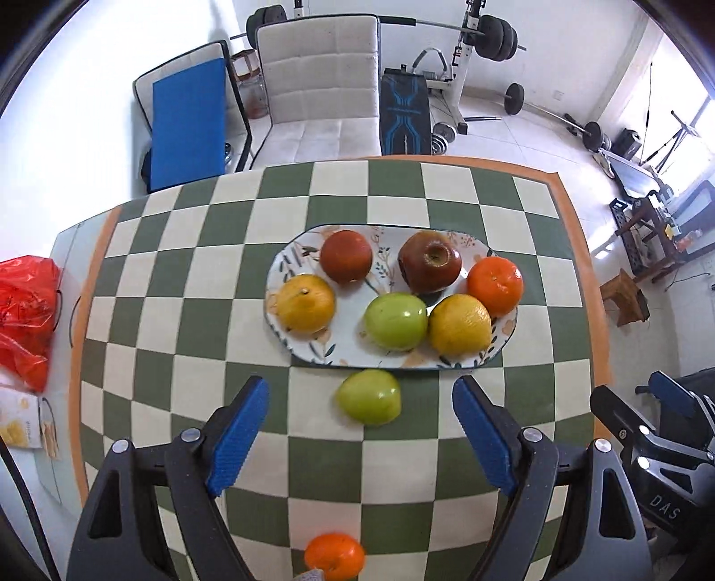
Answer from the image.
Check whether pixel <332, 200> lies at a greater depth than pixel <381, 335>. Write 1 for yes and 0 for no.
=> 1
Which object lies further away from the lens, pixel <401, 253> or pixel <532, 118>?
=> pixel <532, 118>
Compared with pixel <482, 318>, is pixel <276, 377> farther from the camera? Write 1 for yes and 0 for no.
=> 1
